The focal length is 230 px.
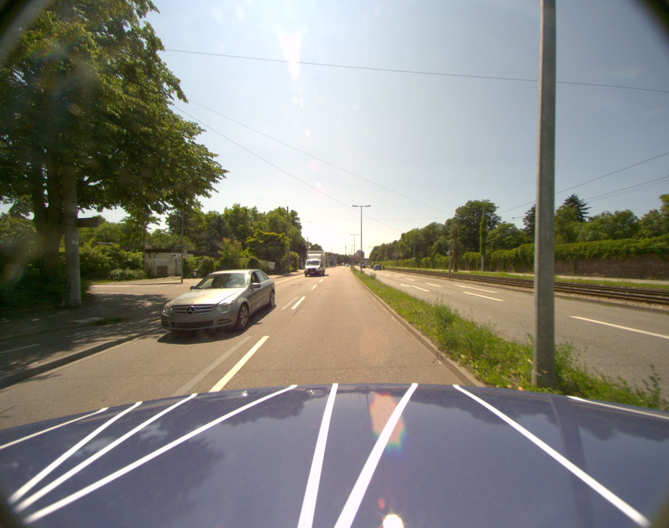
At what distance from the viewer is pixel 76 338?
224 inches

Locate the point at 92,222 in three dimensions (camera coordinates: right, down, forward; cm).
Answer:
(-860, -157, 829)

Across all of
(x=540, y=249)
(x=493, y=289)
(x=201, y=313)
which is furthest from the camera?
(x=493, y=289)

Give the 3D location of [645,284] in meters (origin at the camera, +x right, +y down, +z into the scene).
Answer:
(21.15, 1.24, 16.02)

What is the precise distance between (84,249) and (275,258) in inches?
751

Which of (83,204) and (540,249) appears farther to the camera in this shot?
(83,204)

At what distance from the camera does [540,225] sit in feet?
7.96

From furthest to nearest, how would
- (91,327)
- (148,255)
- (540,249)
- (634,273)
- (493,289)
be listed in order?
(148,255) → (634,273) → (493,289) → (91,327) → (540,249)

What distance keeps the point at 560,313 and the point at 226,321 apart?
34.5 ft

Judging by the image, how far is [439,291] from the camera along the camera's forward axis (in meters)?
14.1

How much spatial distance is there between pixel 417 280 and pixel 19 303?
76.8 ft

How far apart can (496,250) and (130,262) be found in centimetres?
4809

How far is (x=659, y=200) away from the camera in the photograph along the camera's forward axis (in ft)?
55.9

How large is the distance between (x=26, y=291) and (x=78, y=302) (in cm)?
138

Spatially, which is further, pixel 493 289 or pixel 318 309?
pixel 493 289

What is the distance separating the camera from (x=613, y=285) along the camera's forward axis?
15.4 meters

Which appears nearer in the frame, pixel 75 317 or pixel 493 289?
pixel 75 317

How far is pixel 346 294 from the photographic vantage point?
12.8m

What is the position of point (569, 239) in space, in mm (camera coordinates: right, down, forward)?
(48149, -5520, 48458)

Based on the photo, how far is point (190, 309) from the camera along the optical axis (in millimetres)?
5134

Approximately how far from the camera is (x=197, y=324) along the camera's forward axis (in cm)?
501

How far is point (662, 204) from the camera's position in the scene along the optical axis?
1578 cm

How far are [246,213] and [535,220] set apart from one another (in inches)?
3268
